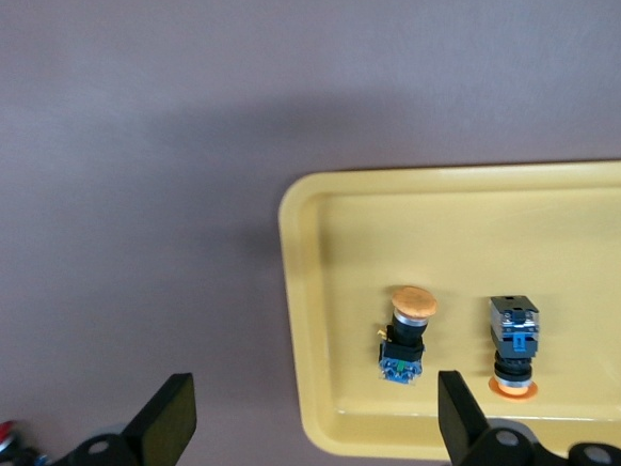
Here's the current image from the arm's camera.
Query: how far sideways is the tray at pixel [304, 291] from the tool tip
I need it in centimeters.
Result: 2.0 centimeters to the left
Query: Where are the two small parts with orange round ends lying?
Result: They are lying in the tray.
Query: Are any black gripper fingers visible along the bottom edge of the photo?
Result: Yes, they are.
Query: Project the fingertip-to-tray at pixel [304, 291] vector onto the approach axis: how long is it? I need it in centimeters.
Result: about 18.0 centimeters
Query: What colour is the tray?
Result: The tray is yellow.
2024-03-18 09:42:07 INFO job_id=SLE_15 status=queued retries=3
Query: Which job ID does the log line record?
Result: The log line records job ID SLE_15.
